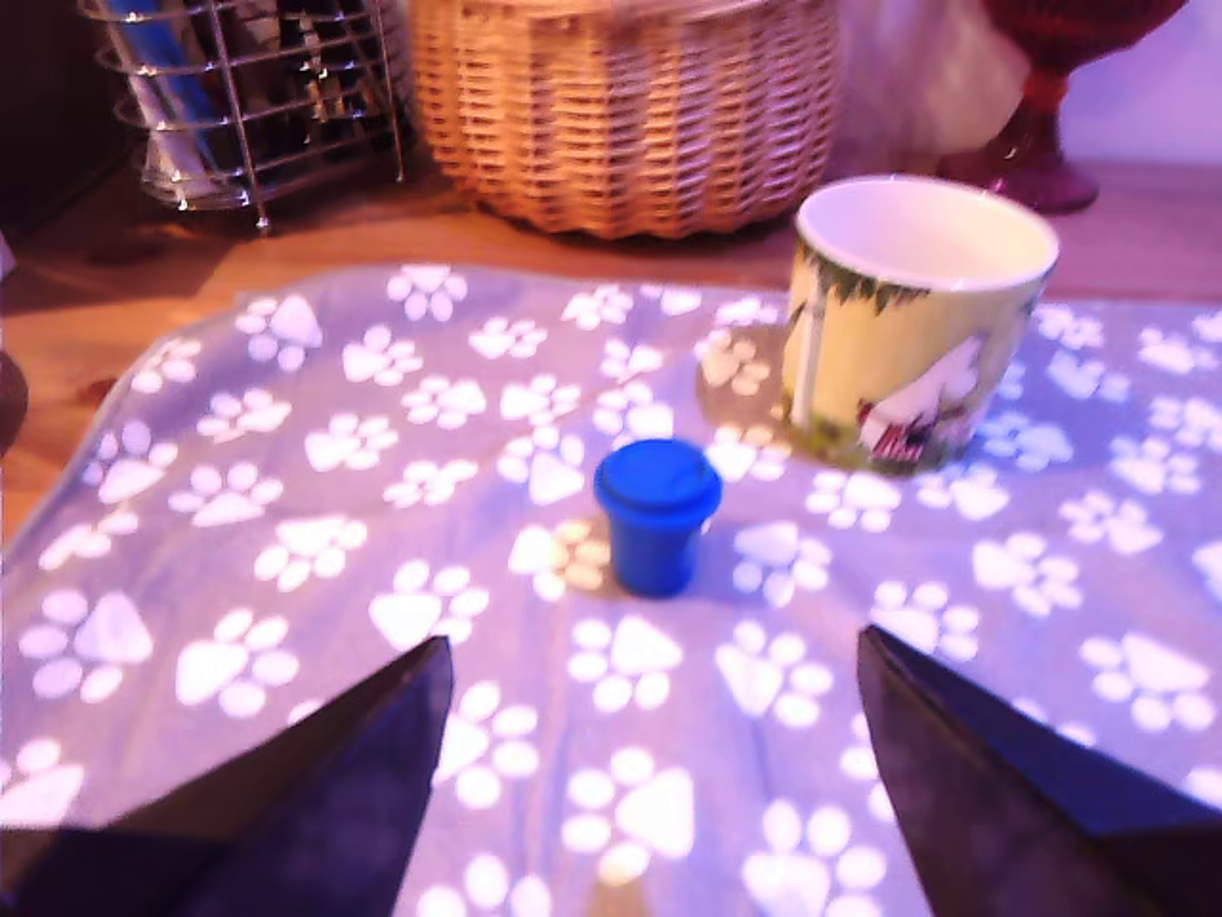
Of the wooden desk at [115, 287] and the coffee capsule, the one nearer the lens is the coffee capsule.
Of the paw-print cloth and the wicker basket, the lower depth value goes to the paw-print cloth.
The real width of the coffee cup is roughly 0.08 meters.
